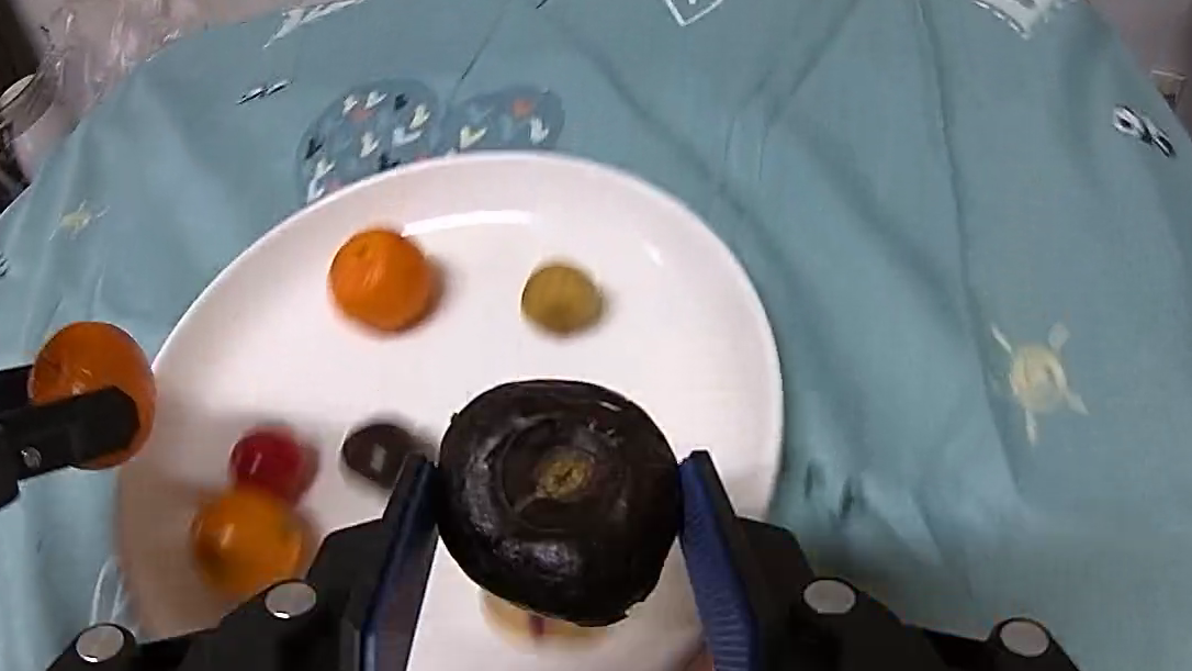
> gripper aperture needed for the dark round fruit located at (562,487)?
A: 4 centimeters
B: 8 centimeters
A
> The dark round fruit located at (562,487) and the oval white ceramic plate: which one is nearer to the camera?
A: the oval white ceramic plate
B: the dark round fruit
B
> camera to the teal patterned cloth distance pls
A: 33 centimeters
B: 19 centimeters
B
